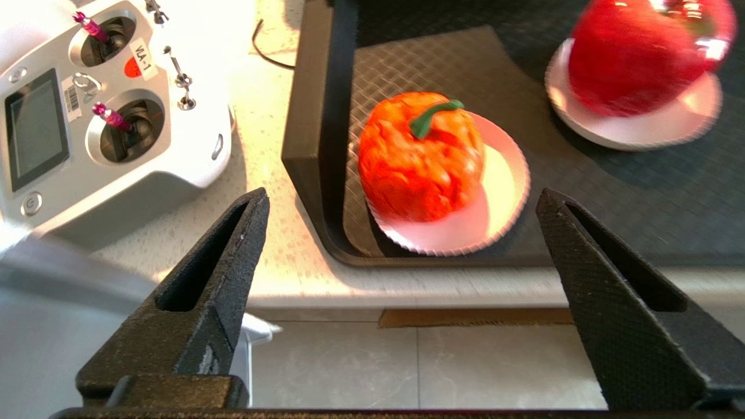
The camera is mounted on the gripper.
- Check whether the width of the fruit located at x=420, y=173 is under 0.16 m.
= Yes
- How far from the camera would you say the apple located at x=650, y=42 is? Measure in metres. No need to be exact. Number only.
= 0.19
